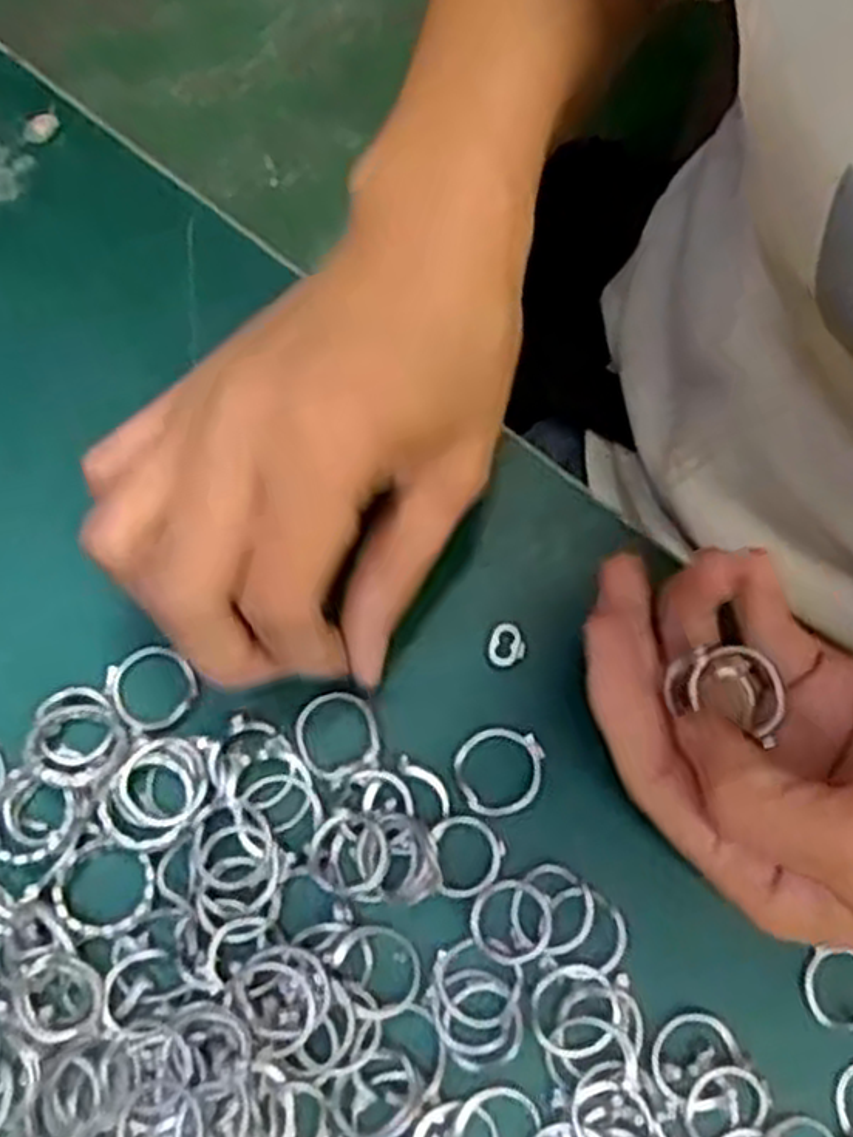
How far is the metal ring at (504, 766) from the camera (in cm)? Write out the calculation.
Opposite edges: (452, 770), (544, 770)
Physical size ≈ 2.3 cm
Apparent size = 544 − 452 = 92 px
Focal length ≈ 1120 px
Distance from the camera = focal length × physical size ÷ apparent size = 1120 × 2.3 ÷ 92 = 28.0 cm
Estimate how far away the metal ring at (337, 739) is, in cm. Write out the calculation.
Opposite edges: (293, 734), (379, 735)
Physical size ≈ 2.2 cm
Apparent size = √((379 − 293)² + (735 − 734)²) = 86 px
Distance from the camera = focal length × physical size ÷ apparent size = 1120 × 2.2 ÷ 86 = 28.7 cm
